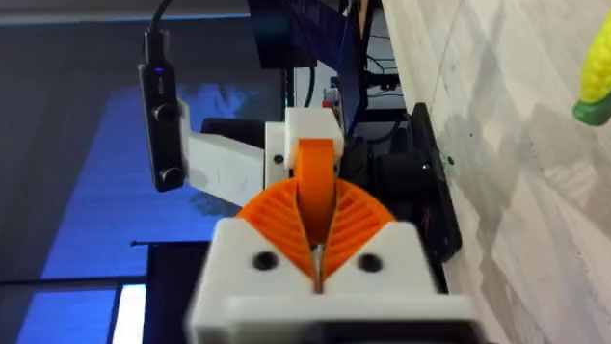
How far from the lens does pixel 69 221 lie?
2.446 metres

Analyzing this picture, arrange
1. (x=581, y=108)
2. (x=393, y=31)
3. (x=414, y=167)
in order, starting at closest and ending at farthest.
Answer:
1. (x=581, y=108)
2. (x=414, y=167)
3. (x=393, y=31)

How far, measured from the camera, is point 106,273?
2.322 m

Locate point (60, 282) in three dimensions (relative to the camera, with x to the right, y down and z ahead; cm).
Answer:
(-157.2, 71.1, 228.9)

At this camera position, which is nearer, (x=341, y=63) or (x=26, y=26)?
(x=341, y=63)

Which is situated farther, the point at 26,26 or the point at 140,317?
the point at 26,26

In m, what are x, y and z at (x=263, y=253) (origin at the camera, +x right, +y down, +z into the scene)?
(-0.014, 0.028, 0.120)

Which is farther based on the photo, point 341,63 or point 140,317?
point 140,317

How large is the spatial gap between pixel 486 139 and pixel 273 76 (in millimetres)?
2855

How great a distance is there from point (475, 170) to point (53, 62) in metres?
3.628

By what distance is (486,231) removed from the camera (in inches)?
12.52

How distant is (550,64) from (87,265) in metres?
2.727

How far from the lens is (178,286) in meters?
1.676

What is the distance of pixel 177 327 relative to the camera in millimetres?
1605

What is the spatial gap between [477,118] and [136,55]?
332.2 cm

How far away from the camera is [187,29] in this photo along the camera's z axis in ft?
10.555

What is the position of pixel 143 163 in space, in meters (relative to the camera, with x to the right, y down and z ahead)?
(-1.212, -0.065, 2.646)

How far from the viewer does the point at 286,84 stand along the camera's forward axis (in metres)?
2.440

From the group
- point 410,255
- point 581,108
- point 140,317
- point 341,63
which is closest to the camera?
point 410,255

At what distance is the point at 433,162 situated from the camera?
415mm

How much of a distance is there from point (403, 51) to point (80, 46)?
3397mm

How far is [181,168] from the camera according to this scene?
1.136ft

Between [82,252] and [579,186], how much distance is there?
276.6cm
